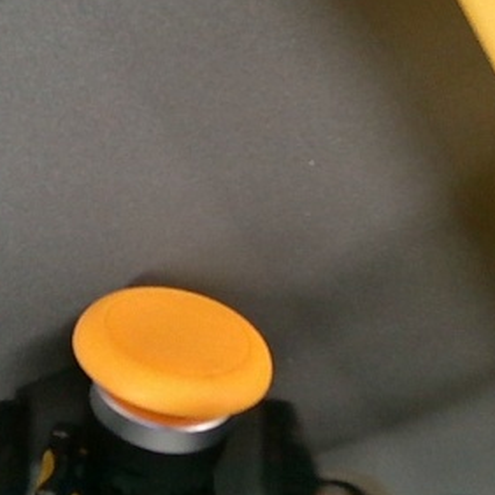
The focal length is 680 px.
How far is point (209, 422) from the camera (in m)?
0.125
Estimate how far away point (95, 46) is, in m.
0.135
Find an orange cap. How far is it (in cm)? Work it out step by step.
Pixel: (172, 351)
Endpoints: (75, 348), (269, 359)
Size in pixels = sqrt((269 - 75)^2 + (359 - 348)^2) = 194 px
Physical size ≈ 3.7 cm
Depth = focal length * physical size / size in pixels = 680 * 3.7 / 194 = 13.0 cm
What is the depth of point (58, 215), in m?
0.144
